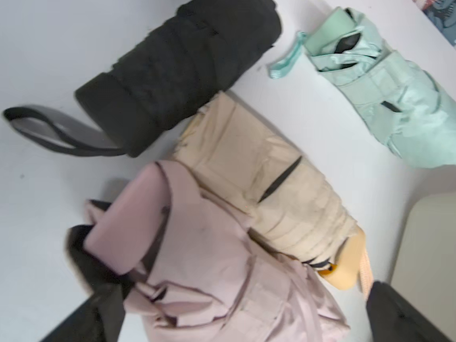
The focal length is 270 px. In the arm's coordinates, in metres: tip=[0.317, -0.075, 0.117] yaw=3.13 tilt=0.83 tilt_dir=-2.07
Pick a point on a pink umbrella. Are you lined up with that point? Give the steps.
Pink umbrella: pixel (199, 274)
Where the gripper would land, going straight down: (203, 269)
Error right in the picture ≈ -0.002 m
Error up in the picture ≈ -0.002 m
Picture right, in the arm's axes = (cos(yaw), sin(yaw)) = (cos(3.13), sin(3.13)) = (-1.000, 0.012)
Picture up, in the arm's axes = (-sin(yaw), cos(yaw)) = (-0.012, -1.000)
Move = error right × picture right + error up × picture up = -0.002 × (-1.000, 0.012) + (-0.002) × (-0.012, -1.000) = (0.002, 0.002) m
Target = tip + move = (0.317, -0.075) + (0.002, 0.002) = (0.319, -0.073) m
Length of the move = √(0.002² + 0.002²) = 0.003 m
Lined up (within 0.02 m)? 0.003 < 0.02, so yes
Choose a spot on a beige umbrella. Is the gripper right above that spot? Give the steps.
Beige umbrella: pixel (265, 179)
Where the gripper would land, going straight down: (203, 269)
Error right in the picture ≈ 0.047 m
Error up in the picture ≈ 0.047 m
Picture right, in the arm's axes = (cos(yaw), sin(yaw)) = (cos(3.13), sin(3.13)) = (-1.000, 0.012)
Picture up, in the arm's axes = (-sin(yaw), cos(yaw)) = (-0.012, -1.000)
Move = error right × picture right + error up × picture up = 0.047 × (-1.000, 0.012) + 0.047 × (-0.012, -1.000) = (-0.048, -0.046) m
Target = tip + move = (0.317, -0.075) + (-0.048, -0.046) = (0.269, -0.121) m
Length of the move = √((-0.048)² + (-0.046)²) = 0.066 m
Lined up (within 0.02 m)? 0.066 ≥ 0.02, so no
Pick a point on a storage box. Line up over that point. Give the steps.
Storage box: pixel (447, 241)
Where the gripper would land, going straight down: (203, 269)
Error right in the picture ≈ 0.222 m
Error up in the picture ≈ 0.004 m
Picture right, in the arm's axes = (cos(yaw), sin(yaw)) = (cos(3.13), sin(3.13)) = (-1.000, 0.012)
Picture up, in the arm's axes = (-sin(yaw), cos(yaw)) = (-0.012, -1.000)
Move = error right × picture right + error up × picture up = 0.222 × (-1.000, 0.012) + 0.004 × (-0.012, -1.000) = (-0.222, -0.001) m
Target = tip + move = (0.317, -0.075) + (-0.222, -0.001) = (0.095, -0.076) m
Length of the move = √((-0.222)² + (-0.001)²) = 0.222 m
Lined up before the move (within 0.02 m)? 0.222 ≥ 0.02, so no
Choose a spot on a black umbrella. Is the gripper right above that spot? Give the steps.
Black umbrella: pixel (178, 67)
Where the gripper would land, going straight down: (203, 269)
Error right in the picture ≈ -0.013 m
Error up in the picture ≈ 0.115 m
Picture right, in the arm's axes = (cos(yaw), sin(yaw)) = (cos(3.13), sin(3.13)) = (-1.000, 0.012)
Picture up, in the arm's axes = (-sin(yaw), cos(yaw)) = (-0.012, -1.000)
Move = error right × picture right + error up × picture up = -0.013 × (-1.000, 0.012) + 0.115 × (-0.012, -1.000) = (0.012, -0.115) m
Target = tip + move = (0.317, -0.075) + (0.012, -0.115) = (0.329, -0.190) m
Length of the move = √(0.012² + (-0.115)²) = 0.116 m
Lined up (within 0.02 m)? 0.116 ≥ 0.02, so no
